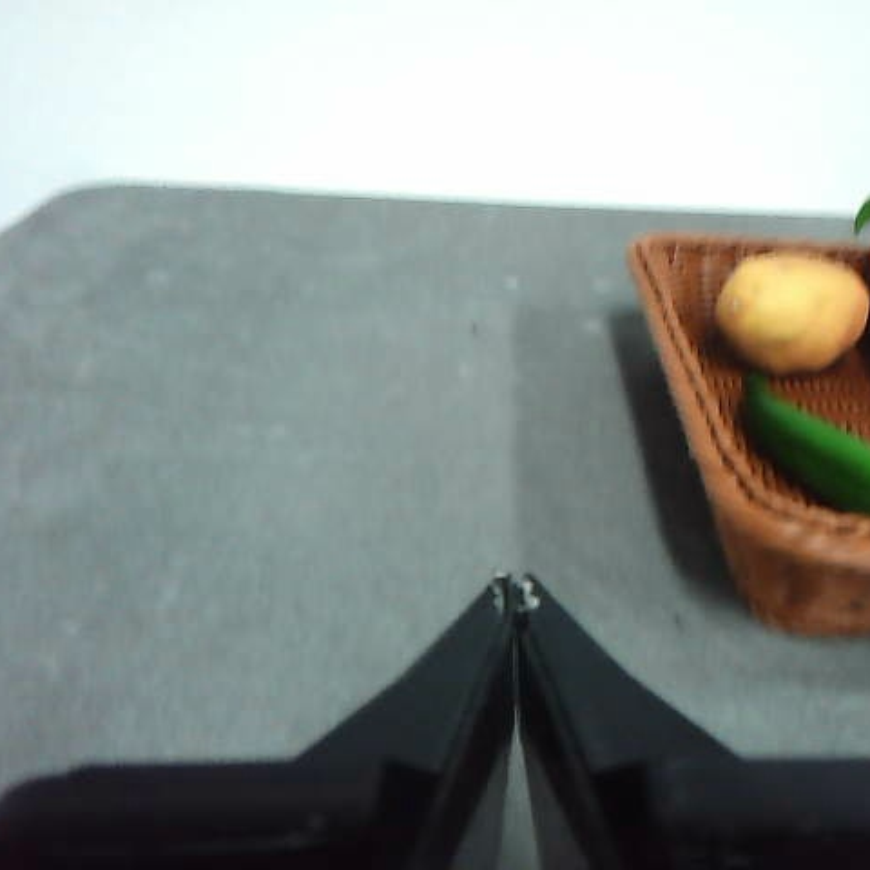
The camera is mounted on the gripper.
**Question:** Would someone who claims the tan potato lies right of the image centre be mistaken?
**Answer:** No

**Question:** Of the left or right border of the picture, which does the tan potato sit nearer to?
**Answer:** Right

